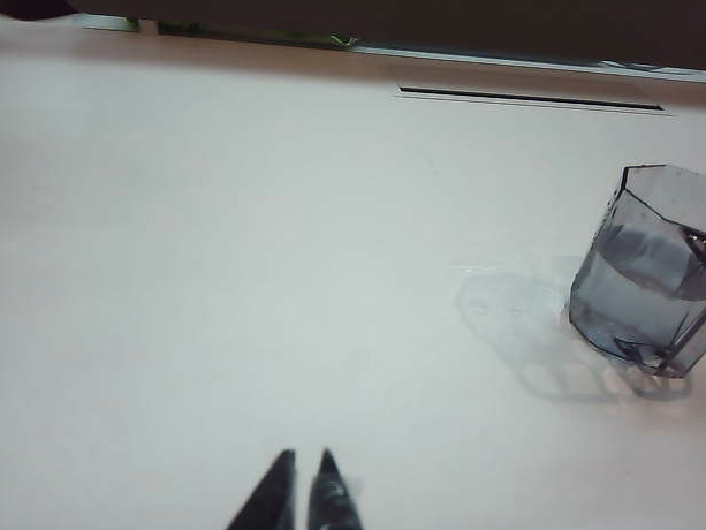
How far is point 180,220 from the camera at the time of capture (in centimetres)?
39.1

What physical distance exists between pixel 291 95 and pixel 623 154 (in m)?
0.378

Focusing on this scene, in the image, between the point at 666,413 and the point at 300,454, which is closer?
the point at 300,454

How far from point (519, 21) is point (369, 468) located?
713mm

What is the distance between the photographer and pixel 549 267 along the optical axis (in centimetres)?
39.9

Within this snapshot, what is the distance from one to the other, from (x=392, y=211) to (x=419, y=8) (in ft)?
1.410

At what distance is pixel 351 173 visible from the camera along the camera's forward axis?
1.565 feet

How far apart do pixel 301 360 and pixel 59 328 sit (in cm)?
13.7

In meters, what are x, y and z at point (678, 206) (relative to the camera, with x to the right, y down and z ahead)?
(0.200, -0.036, 0.320)

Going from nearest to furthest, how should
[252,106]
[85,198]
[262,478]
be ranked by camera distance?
[262,478], [85,198], [252,106]

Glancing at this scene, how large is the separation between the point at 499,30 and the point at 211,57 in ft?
1.345

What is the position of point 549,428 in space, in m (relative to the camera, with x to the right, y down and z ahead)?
(0.107, 0.088, 0.284)

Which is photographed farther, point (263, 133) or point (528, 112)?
point (528, 112)

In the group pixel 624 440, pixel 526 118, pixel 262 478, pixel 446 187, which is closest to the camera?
pixel 262 478

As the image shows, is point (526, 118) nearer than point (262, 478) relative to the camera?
No

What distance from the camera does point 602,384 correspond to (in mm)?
313

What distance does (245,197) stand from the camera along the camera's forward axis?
425 mm

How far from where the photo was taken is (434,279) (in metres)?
0.371

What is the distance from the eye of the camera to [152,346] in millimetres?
297

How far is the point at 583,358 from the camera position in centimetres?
32.8

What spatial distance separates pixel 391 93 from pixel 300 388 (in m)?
0.458

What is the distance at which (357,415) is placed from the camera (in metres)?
0.276

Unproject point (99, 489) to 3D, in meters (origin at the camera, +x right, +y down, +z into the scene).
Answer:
(-0.111, 0.098, 0.232)
